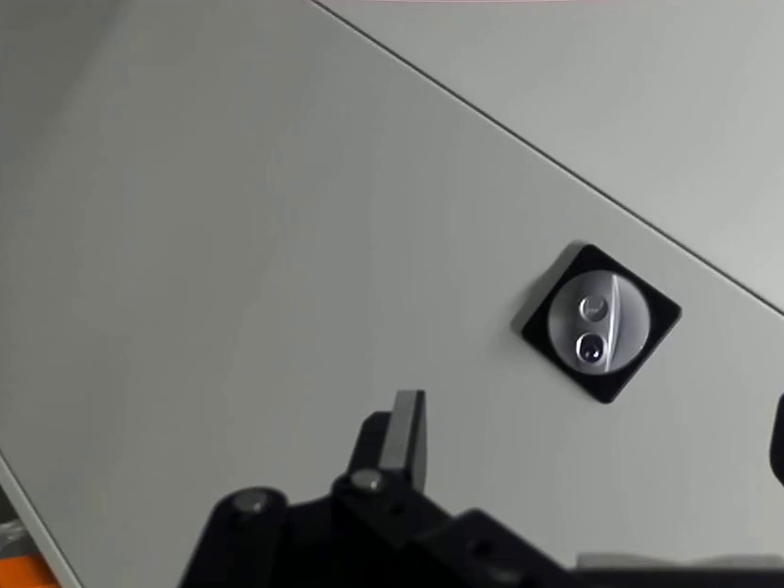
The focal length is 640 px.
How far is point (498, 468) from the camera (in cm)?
50.8
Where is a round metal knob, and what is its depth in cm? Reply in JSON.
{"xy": [599, 322], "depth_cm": 47.4}
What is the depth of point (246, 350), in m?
0.617
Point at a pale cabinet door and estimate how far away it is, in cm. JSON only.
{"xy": [255, 280], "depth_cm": 62.3}
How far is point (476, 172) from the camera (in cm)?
54.4
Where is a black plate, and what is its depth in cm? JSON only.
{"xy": [664, 313], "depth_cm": 46.7}
